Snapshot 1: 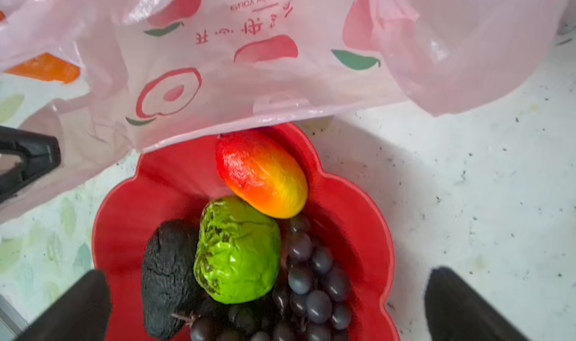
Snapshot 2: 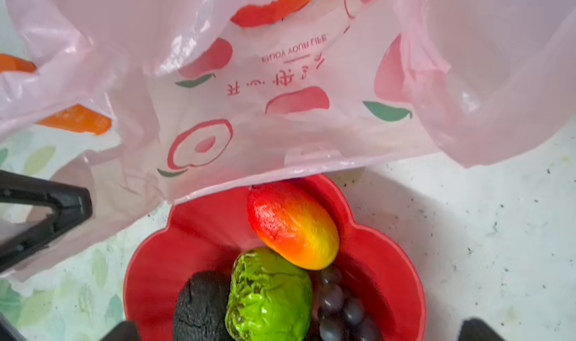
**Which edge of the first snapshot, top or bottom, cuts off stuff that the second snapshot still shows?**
top

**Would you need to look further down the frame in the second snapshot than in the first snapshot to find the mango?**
yes

